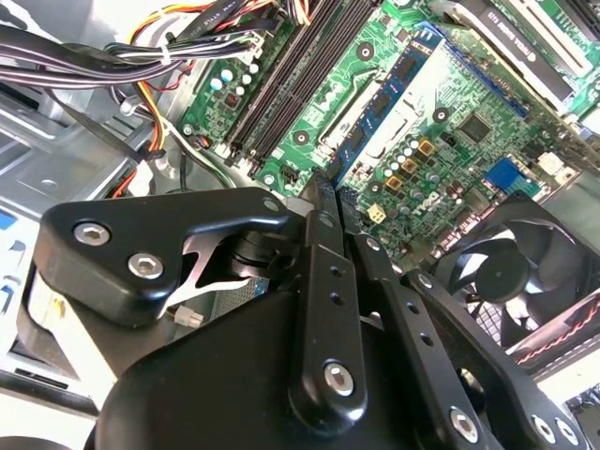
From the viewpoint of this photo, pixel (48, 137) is 7 in away.
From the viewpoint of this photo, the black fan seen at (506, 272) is 9 in away.
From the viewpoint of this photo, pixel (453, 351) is 4 in away.
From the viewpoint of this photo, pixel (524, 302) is 9 in away.
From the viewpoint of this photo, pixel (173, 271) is 3 in away.
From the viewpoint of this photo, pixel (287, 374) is 3 in away.
